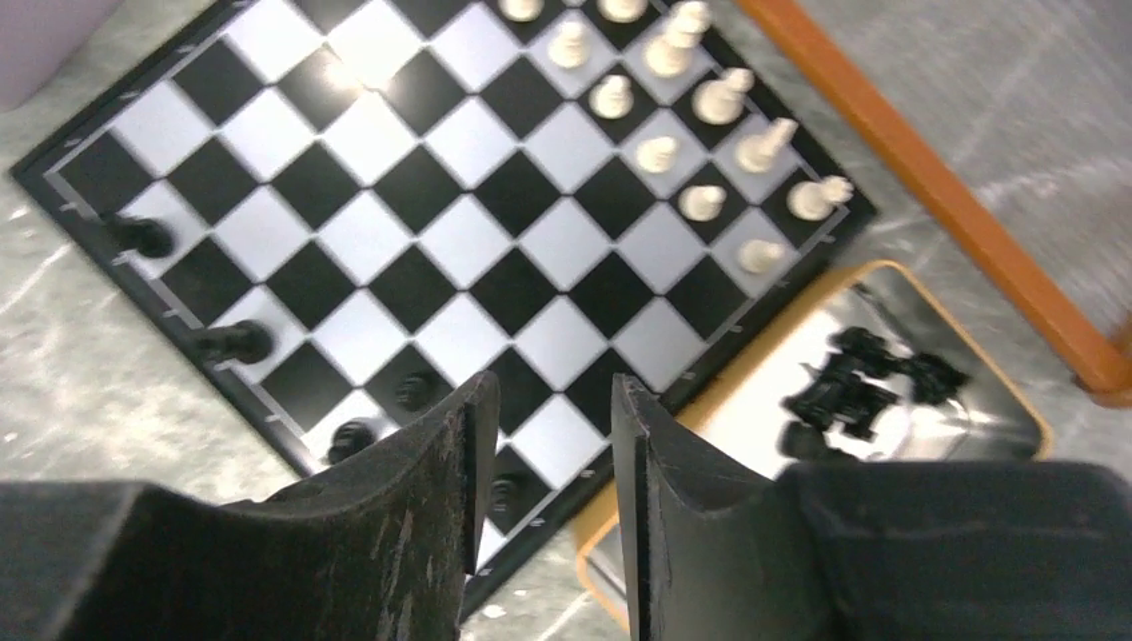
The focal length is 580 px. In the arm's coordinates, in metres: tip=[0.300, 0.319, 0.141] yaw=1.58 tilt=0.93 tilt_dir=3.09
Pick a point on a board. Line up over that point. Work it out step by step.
Board: at (406, 203)
Going straight down, the gripper lands at: (545, 372)
Offset right in the picture ≈ -0.063 m
Offset up in the picture ≈ 0.076 m
Picture right, in the arm's axes = (cos(yaw), sin(yaw)) = (cos(1.58), sin(1.58)) = (-0.009, 1.000)
Picture up, in the arm's axes = (-sin(yaw), cos(yaw)) = (-1.000, -0.009)
Move = offset right × picture right + offset up × picture up = -0.063 × (-0.009, 1.000) + 0.076 × (-1.000, -0.009) = (-0.075, -0.064) m
Target = tip + move = (0.300, 0.319) + (-0.075, -0.064) = (0.225, 0.255) m
Distance to move = √((-0.075)² + (-0.064)²) = 0.099 m
Lined up already (within 0.02 m)? 0.099 ≥ 0.02, so no
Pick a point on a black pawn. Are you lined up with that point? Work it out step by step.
Black pawn: at (242, 341)
Going straight down, the gripper lands at: (545, 372)
Offset right in the picture ≈ -0.125 m
Offset up in the picture ≈ 0.013 m
Picture right, in the arm's axes = (cos(yaw), sin(yaw)) = (cos(1.58), sin(1.58)) = (-0.009, 1.000)
Picture up, in the arm's axes = (-sin(yaw), cos(yaw)) = (-1.000, -0.009)
Move = offset right × picture right + offset up × picture up = -0.125 × (-0.009, 1.000) + 0.013 × (-1.000, -0.009) = (-0.012, -0.125) m
Target = tip + move = (0.300, 0.319) + (-0.012, -0.125) = (0.288, 0.194) m
Distance to move = √((-0.012)² + (-0.125)²) = 0.126 m
Lined up (within 0.02 m)? 0.126 ≥ 0.02, so no
